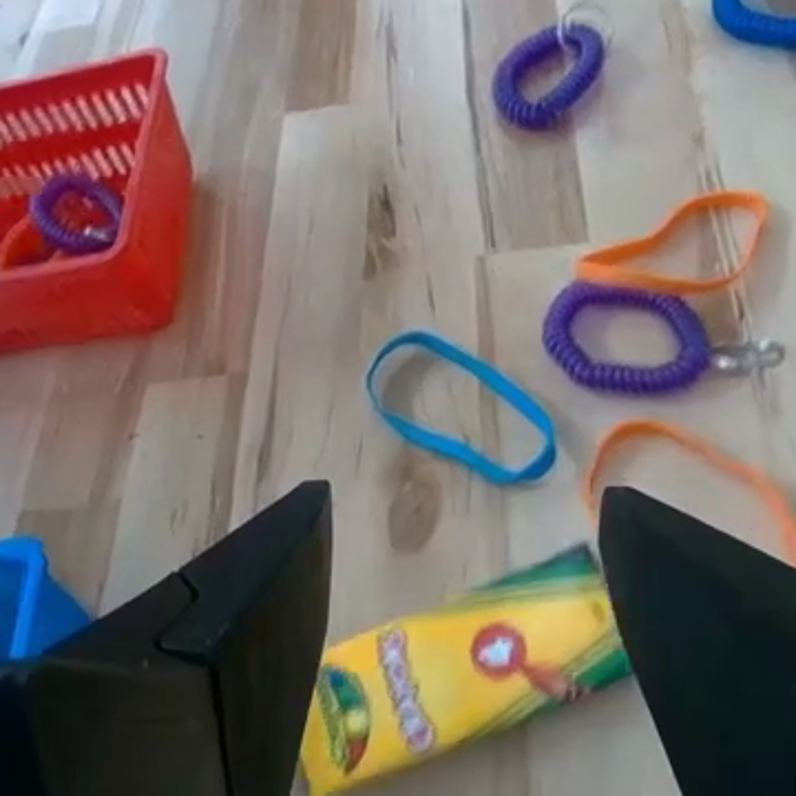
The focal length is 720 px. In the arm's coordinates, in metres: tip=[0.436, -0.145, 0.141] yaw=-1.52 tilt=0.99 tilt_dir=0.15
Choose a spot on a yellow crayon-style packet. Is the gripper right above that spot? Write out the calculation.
Yellow crayon-style packet: at (480, 662)
Where the gripper would land: (500, 697)
Gap right in the image ≈ -0.005 m
Gap up in the image ≈ 0.009 m
Image right, in the arm's axes = (cos(yaw), sin(yaw)) = (cos(-1.52), sin(-1.52)) = (0.051, -0.999)
Image up, in the arm's axes = (-sin(yaw), cos(yaw)) = (0.999, 0.051)
Move = gap right × image right + gap up × image up = -0.005 × (0.051, -0.999) + 0.009 × (0.999, 0.051) = (0.009, 0.005) m
New position = tip + move = (0.436, -0.145) + (0.009, 0.005) = (0.445, -0.140) m
Distance to move = √(0.009² + 0.005²) = 0.010 m
Lined up (within 0.02 m)? 0.010 < 0.02, so yes
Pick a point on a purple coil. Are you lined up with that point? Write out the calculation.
Purple coil: at (644, 379)
Where the gripper would land: (500, 697)
Gap right in the image ≈ 0.055 m
Gap up in the image ≈ 0.094 m
Image right, in the arm's axes = (cos(yaw), sin(yaw)) = (cos(-1.52), sin(-1.52)) = (0.051, -0.999)
Image up, in the arm's axes = (-sin(yaw), cos(yaw)) = (0.999, 0.051)
Move = gap right × image right + gap up × image up = 0.055 × (0.051, -0.999) + 0.094 × (0.999, 0.051) = (0.097, -0.050) m
New position = tip + move = (0.436, -0.145) + (0.097, -0.050) = (0.533, -0.195) m
Distance to move = √(0.097² + (-0.050)²) = 0.109 m
Lined up (within 0.02 m)? 0.109 ≥ 0.02, so no
